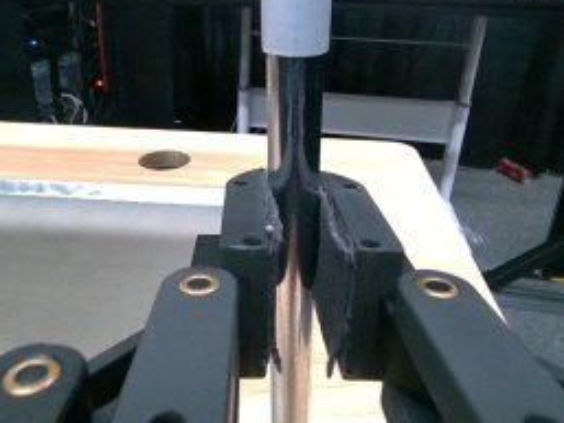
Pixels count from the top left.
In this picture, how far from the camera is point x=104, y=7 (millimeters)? 1806 mm
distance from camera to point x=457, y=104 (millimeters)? 1589 mm
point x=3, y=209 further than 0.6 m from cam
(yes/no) no
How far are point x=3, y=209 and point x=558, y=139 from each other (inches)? 83.4 in
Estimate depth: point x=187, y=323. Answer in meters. 0.063 m
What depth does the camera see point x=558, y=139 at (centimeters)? 198.3 cm
